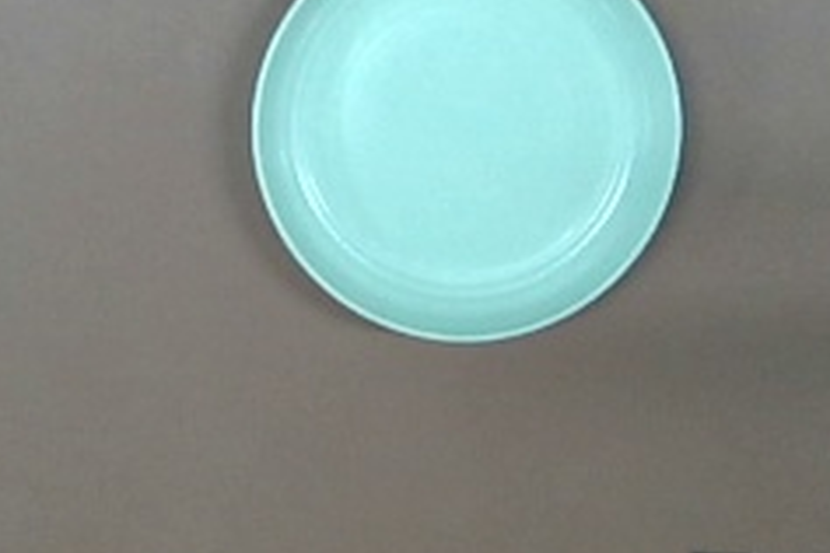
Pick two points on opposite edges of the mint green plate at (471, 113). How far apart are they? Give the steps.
True size ≈ 20.0 cm
Edge pixels: (253, 129), (681, 129)
Size in pixels = 681 - 253 = 428 px
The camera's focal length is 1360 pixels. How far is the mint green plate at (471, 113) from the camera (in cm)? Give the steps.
Distance from the camera = focal length × true size / size in pixels = 1360 × 20.0 / 428 = 63.6 cm
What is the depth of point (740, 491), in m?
0.676
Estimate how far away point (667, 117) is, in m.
0.636
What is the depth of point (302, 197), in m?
0.649
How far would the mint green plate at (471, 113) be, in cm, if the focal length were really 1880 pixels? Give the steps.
Distance from the camera = focal length × true size / size in pixels = 1880 × 20.0 / 428 = 87.9 cm
